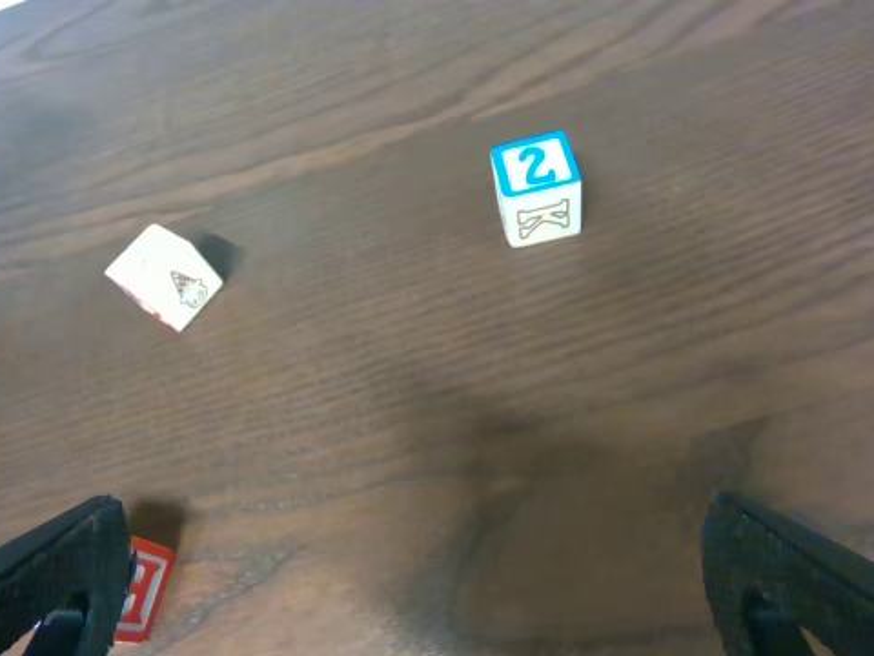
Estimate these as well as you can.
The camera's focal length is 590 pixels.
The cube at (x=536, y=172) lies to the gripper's right.
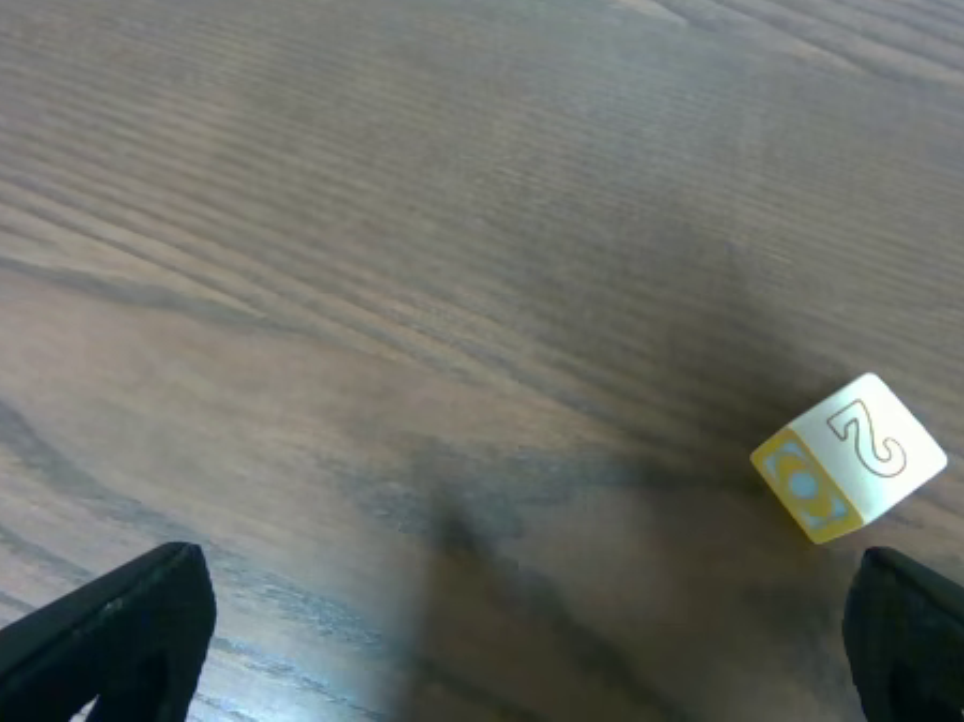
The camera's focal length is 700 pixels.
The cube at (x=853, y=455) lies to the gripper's right.
